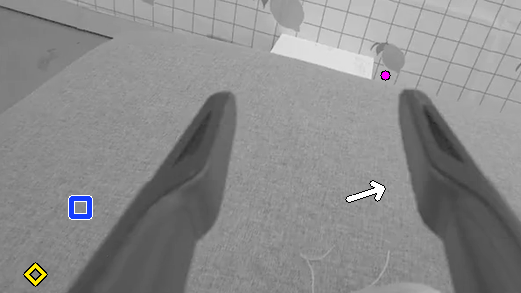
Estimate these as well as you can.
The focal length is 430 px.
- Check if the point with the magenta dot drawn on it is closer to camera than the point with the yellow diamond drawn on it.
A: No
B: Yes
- A: No
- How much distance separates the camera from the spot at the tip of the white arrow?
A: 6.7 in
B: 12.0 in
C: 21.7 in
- B: 12.0 in
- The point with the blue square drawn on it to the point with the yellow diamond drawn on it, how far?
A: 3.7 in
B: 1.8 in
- B: 1.8 in
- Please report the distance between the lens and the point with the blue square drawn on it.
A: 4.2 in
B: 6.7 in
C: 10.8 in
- C: 10.8 in
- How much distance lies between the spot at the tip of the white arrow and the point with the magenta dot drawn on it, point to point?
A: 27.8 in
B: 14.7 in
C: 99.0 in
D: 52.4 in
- A: 27.8 in
